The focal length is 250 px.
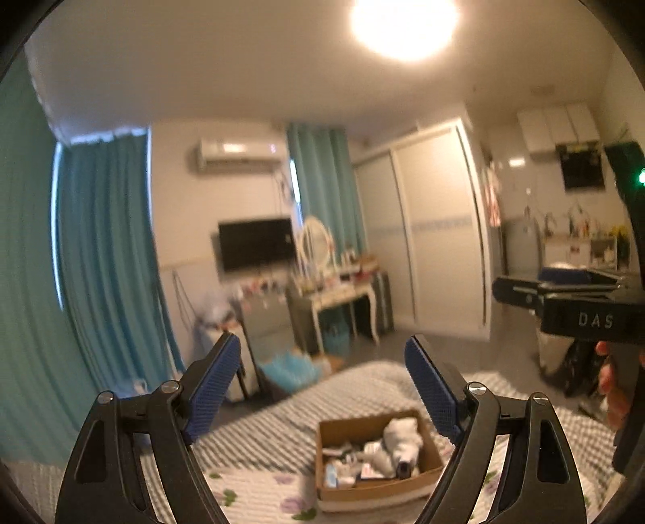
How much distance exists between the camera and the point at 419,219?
2.318 meters

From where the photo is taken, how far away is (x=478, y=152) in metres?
1.889

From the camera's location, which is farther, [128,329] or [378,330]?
[378,330]

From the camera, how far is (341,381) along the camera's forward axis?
75.0cm

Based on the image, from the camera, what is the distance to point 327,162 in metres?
2.653

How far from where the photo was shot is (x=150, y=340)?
5.427 feet

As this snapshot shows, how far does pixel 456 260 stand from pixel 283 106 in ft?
7.275

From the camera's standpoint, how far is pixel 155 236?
5.557ft

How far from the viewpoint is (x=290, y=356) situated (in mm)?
1626

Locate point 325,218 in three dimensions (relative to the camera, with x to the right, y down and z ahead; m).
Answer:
(0.064, -0.566, 2.605)

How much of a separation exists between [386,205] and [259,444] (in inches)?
101.58

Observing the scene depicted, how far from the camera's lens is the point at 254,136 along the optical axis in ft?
7.199

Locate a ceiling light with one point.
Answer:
(403, 24)

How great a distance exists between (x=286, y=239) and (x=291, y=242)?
0.204 feet

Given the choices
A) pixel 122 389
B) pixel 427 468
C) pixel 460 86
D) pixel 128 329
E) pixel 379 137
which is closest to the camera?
pixel 427 468

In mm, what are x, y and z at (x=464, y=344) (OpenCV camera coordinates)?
(1340, 678, 1958)

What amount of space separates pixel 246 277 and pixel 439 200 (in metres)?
1.911

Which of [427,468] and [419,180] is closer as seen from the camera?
[427,468]
